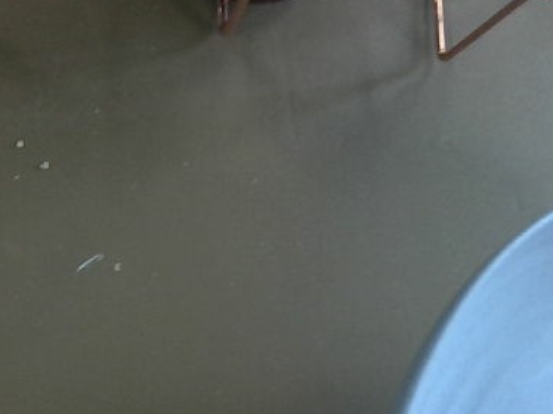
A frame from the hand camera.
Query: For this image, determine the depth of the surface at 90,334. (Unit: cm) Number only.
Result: 22.7
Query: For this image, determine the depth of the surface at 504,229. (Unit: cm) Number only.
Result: 27.9
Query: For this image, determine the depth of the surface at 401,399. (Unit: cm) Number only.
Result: 16.7
